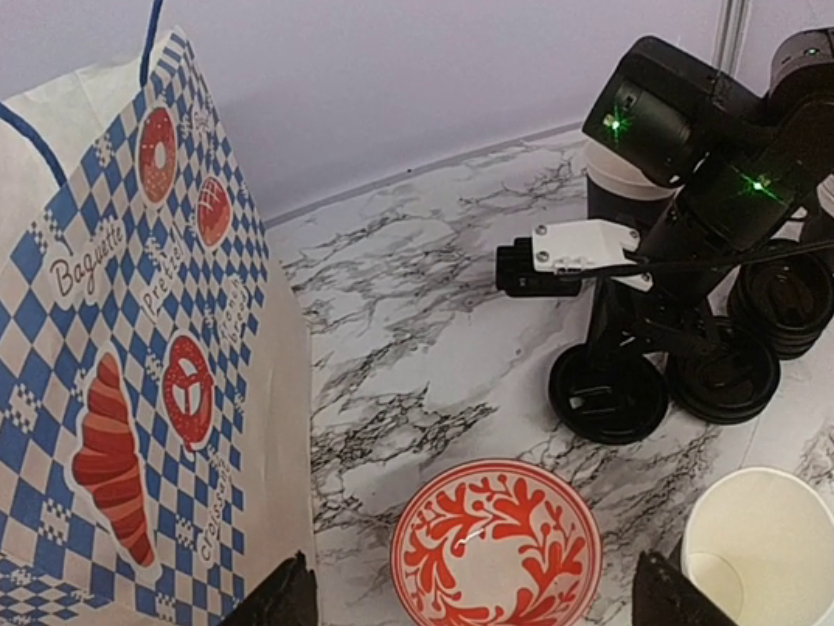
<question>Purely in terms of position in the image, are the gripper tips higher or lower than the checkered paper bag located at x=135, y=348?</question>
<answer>Lower.</answer>
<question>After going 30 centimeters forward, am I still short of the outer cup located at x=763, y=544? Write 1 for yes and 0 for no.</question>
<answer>0</answer>
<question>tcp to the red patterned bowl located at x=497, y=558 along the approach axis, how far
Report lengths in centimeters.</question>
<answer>15 centimeters.</answer>
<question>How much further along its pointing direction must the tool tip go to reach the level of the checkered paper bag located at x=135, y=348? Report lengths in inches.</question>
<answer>4 inches.</answer>
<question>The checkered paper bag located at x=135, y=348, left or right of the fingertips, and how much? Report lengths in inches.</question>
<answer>5 inches to the left.</answer>
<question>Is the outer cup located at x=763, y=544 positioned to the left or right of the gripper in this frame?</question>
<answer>Right.</answer>
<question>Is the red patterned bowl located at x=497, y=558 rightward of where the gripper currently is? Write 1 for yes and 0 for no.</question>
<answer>1</answer>
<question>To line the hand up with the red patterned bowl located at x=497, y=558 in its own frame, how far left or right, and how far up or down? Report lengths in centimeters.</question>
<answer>2 centimeters to the right, 18 centimeters down.</answer>
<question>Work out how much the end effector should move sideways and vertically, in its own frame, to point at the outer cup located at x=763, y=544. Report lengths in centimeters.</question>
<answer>17 centimeters to the right, 15 centimeters down.</answer>
